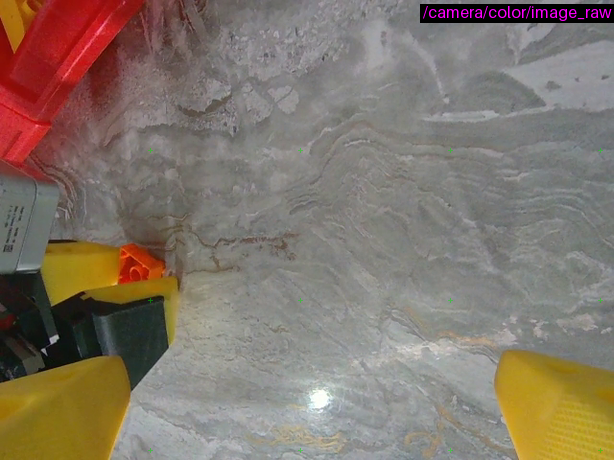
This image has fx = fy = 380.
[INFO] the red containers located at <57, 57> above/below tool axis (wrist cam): 0.071 m up
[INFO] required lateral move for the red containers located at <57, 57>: left
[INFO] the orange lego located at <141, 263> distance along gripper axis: 0.136 m
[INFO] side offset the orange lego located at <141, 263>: 0.106 m left
